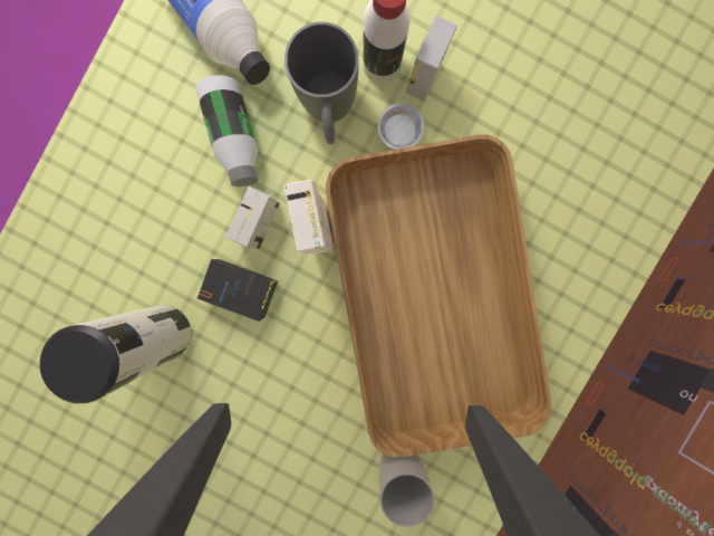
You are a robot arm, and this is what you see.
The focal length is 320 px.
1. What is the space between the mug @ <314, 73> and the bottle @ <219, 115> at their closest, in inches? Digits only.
2
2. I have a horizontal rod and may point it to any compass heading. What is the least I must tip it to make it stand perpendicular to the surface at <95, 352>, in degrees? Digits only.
90
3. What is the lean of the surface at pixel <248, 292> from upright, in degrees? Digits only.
90
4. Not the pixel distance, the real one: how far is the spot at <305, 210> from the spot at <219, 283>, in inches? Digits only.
6
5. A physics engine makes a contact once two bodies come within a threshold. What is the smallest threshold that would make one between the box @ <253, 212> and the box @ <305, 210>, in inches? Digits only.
1
